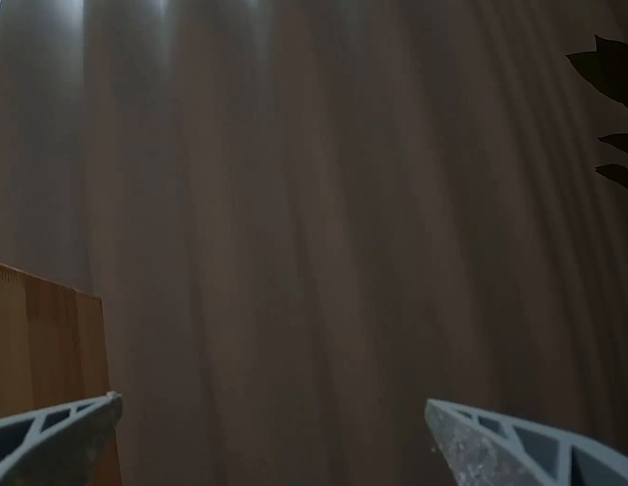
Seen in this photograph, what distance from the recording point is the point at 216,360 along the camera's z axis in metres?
0.823

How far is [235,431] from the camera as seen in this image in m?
0.786

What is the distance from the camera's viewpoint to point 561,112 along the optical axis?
99.3cm

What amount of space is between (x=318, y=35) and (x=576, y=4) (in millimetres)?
659

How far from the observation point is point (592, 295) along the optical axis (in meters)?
0.905

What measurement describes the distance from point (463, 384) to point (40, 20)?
125.4 cm

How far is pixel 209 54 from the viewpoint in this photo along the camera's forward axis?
1.005 metres

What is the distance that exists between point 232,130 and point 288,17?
0.995 feet

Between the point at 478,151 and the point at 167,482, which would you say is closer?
the point at 167,482

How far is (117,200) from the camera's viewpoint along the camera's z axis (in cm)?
90.8

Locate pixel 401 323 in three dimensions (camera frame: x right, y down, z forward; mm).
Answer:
(167, 150, 864)

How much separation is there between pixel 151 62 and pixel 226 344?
666 millimetres

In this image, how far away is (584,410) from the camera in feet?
2.689

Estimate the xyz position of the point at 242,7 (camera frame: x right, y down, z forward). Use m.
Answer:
(-0.163, -0.560, 1.068)

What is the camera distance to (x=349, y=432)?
793mm

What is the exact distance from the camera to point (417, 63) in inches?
39.55

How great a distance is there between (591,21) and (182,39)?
985 mm

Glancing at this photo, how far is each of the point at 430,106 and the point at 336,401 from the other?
0.629m

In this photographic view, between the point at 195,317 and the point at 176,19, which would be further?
the point at 176,19

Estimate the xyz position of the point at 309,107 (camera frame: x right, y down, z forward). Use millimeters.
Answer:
(-7, -286, 968)
